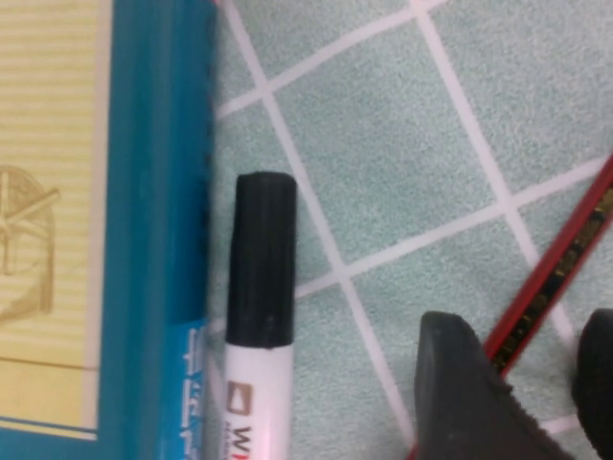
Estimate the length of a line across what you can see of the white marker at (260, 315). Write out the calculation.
Physical size ~ 1.5 cm
Edge pixels: (227, 315), (293, 316)
Size in pixels = sqrt((293 - 227)**2 + (316 - 315)**2) = 66 px
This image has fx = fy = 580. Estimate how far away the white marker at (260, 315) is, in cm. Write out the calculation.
Distance from the camera = focal length * physical size / size in pixels = 580 * 1.5 / 66 = 13.2 cm
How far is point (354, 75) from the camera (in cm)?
13.5
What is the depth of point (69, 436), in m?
0.128
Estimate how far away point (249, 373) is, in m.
0.128
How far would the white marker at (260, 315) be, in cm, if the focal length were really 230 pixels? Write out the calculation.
Distance from the camera = focal length * physical size / size in pixels = 230 * 1.5 / 66 = 5.2 cm
